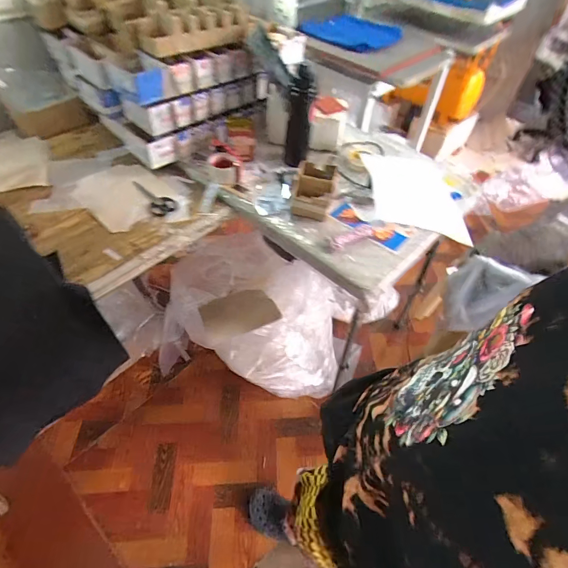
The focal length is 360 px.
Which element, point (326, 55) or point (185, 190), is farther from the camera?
point (326, 55)

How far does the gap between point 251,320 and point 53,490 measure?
0.926 metres

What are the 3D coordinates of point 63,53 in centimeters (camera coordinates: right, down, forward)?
(-68.0, -71.2, 112.6)

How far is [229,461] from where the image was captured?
4.078ft

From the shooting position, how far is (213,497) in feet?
3.855

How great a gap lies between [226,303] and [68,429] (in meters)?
0.744

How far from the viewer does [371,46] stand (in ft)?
4.832

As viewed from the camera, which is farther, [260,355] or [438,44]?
[438,44]

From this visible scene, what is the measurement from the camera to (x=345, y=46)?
1.443m

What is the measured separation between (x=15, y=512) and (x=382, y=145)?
5.461ft

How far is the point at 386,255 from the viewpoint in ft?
2.915

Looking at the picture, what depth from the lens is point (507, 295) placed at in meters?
0.815

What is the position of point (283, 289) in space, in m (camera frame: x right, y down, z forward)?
(-0.001, 0.017, 1.129)

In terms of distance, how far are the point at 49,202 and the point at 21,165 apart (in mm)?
172

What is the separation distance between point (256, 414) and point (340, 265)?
748 millimetres

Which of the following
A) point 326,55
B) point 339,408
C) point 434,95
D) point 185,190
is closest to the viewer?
point 339,408

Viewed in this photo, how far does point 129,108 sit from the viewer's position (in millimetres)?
1017

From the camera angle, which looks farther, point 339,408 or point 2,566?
point 2,566

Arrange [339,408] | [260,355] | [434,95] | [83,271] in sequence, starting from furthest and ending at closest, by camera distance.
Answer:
[434,95], [260,355], [83,271], [339,408]

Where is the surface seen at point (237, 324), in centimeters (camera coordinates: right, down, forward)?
(-13.0, 11.2, 101.1)

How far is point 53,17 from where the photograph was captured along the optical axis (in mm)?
1079

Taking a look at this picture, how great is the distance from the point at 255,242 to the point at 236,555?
0.993 meters

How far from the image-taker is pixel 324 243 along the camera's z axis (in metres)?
0.899
